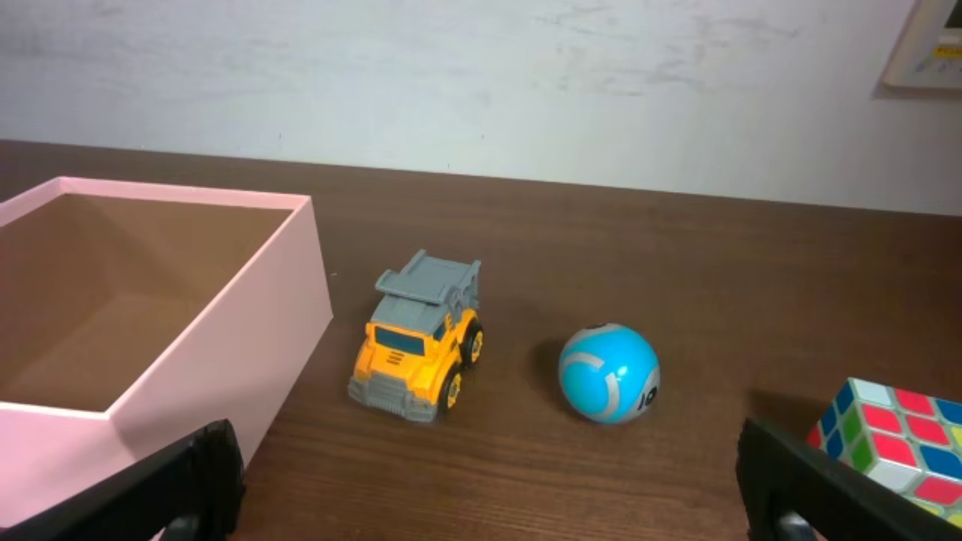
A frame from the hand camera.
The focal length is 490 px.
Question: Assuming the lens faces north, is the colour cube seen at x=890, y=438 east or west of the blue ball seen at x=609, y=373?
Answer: East.

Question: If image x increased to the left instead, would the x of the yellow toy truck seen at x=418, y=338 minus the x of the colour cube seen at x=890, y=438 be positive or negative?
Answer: Positive.

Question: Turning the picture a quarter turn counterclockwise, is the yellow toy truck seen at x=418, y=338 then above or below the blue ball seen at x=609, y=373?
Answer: Below.

